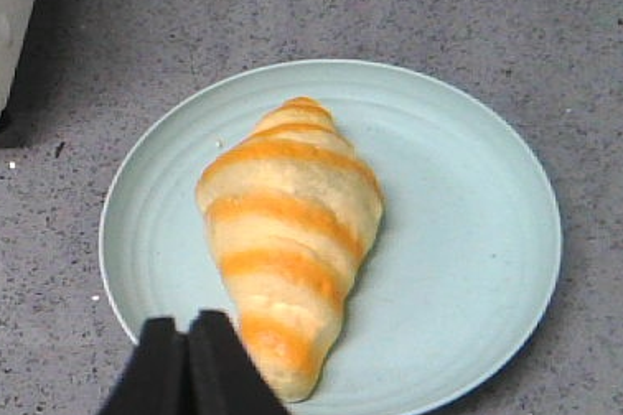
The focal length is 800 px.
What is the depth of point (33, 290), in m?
0.387
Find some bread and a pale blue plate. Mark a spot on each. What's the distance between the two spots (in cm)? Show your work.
Bread: at (290, 201), depth ~ 33.7 cm
Pale blue plate: at (455, 287), depth ~ 34.8 cm
Offset across the image ~ 8.1 cm
Depth offset = 34.8 - 33.7 = 1.1 cm
Straight-line distance = sqrt(offset across the image**2 + depth offset**2) = sqrt(8.1**2 + 1.1**2) = 8.2 cm
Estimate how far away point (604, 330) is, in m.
0.329
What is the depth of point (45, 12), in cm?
53.7
